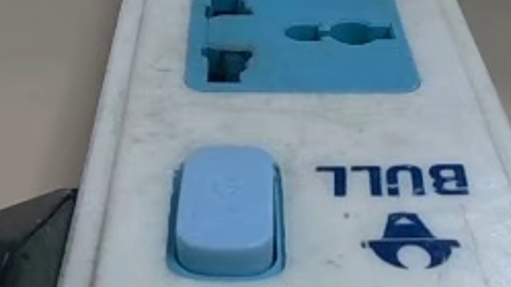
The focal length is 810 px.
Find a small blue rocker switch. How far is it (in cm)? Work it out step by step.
Pixel: (224, 212)
Opposite edges: (171, 213), (284, 213)
Size in the image = 284 - 171 = 113 px
Actual size ≈ 1.3 cm
Distance from the camera = focal length × actual size / size in the image = 810 × 1.3 / 113 = 9.3 cm
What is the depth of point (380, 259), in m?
0.09
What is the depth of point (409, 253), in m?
0.09
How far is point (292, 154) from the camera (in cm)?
10.1
